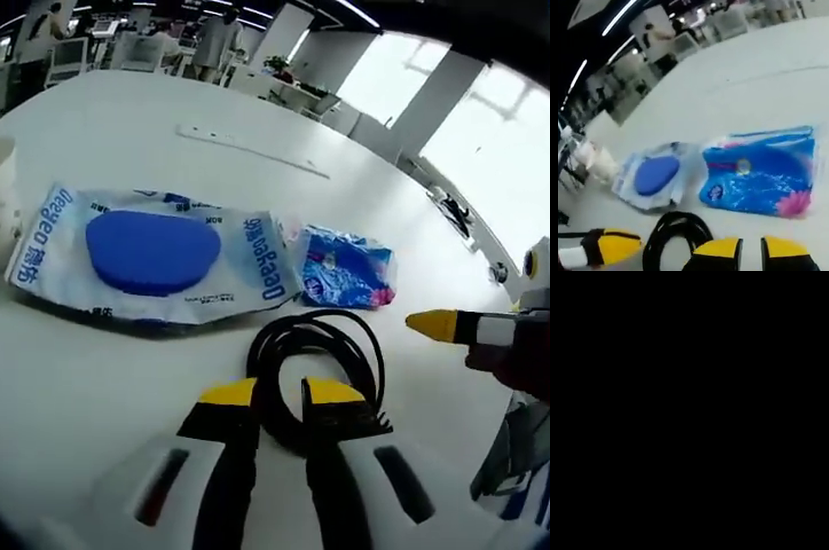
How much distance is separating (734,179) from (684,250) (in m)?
0.10

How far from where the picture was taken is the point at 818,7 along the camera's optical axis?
1797 millimetres

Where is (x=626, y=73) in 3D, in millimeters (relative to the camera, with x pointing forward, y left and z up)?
(3985, 1702, 1473)

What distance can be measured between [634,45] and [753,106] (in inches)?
174.04

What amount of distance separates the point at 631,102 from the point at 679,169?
4.15 metres

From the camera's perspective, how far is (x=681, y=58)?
2835 mm

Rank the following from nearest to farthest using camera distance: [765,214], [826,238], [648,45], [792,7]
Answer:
[826,238], [765,214], [792,7], [648,45]

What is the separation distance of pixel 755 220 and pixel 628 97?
14.840ft

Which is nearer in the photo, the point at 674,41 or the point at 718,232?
the point at 718,232

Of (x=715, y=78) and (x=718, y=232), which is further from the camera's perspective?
(x=715, y=78)

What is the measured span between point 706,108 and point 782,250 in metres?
0.33

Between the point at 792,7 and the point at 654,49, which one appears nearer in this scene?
the point at 792,7

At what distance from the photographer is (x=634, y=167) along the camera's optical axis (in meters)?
0.35

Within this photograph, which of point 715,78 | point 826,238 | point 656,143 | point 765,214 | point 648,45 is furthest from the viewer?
point 648,45

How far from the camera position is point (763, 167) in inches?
6.99

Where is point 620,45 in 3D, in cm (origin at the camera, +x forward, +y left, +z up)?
(382.3, 192.9, 215.5)

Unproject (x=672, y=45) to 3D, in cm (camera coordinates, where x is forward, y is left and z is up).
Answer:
(274.7, 43.9, 146.7)

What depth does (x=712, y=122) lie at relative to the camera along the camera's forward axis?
1.052 ft

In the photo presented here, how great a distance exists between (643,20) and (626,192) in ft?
13.07

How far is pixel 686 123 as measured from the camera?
37.8cm

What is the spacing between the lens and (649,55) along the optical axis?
3027 mm

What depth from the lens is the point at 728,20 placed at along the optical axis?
227.8 centimetres

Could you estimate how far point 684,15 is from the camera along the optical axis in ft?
9.91
